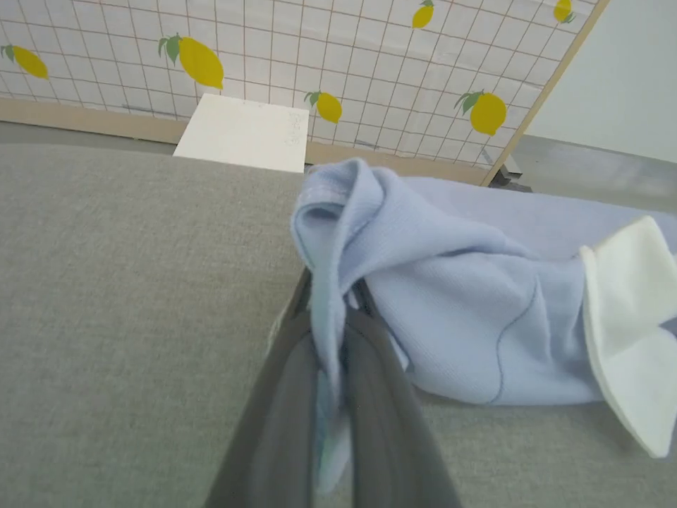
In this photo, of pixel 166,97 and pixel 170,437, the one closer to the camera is pixel 170,437.
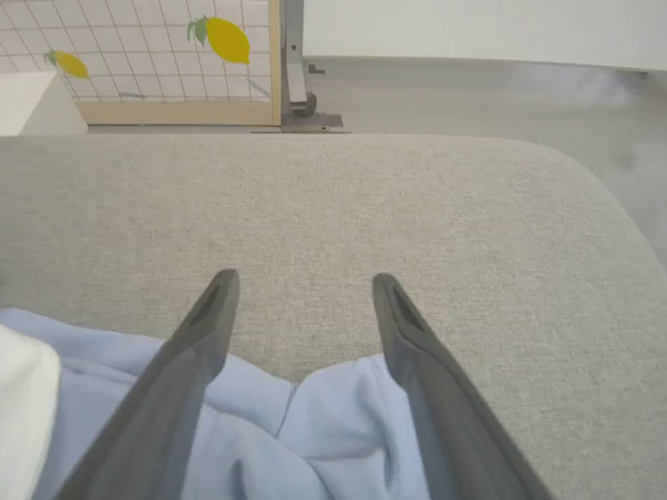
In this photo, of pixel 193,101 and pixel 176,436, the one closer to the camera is pixel 176,436.
